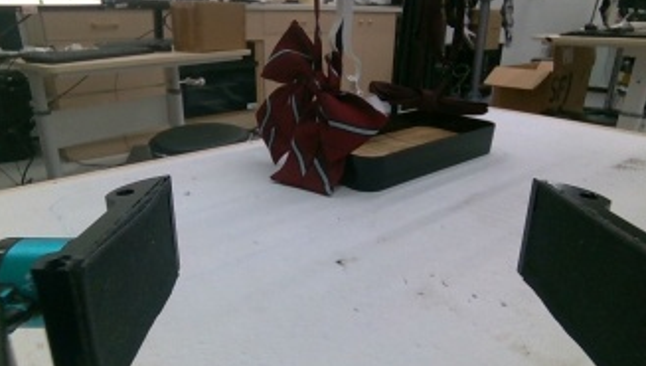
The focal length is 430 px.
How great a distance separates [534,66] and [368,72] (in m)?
1.36

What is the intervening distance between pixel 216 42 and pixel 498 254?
5.061 ft

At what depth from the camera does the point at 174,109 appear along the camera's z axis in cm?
194.8

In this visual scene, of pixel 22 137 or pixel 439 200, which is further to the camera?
pixel 22 137

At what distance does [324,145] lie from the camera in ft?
1.14

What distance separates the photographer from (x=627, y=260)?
0.07 metres

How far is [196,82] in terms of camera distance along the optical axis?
2.55 m

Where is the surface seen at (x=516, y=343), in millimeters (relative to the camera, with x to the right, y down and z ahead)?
(86, 71, 194)

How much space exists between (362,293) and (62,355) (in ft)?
0.57

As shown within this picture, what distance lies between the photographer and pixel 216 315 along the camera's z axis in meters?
0.21

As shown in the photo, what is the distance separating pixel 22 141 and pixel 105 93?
0.47 metres

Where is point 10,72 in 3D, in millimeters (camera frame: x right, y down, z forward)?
(-1525, -540, 2016)

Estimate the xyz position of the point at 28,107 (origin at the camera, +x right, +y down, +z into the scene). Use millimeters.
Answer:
(-1487, -379, 2092)

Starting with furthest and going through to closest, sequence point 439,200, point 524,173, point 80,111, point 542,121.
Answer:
point 80,111, point 542,121, point 524,173, point 439,200

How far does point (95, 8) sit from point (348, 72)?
1.56 m

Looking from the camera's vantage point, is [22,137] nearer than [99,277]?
No

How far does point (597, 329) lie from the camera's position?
0.248 ft

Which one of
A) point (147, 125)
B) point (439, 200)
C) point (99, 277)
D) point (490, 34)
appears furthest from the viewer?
point (490, 34)

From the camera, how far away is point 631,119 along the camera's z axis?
1821mm

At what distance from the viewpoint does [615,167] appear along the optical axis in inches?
16.64

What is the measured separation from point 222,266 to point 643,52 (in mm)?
2044

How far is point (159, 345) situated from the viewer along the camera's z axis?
186mm
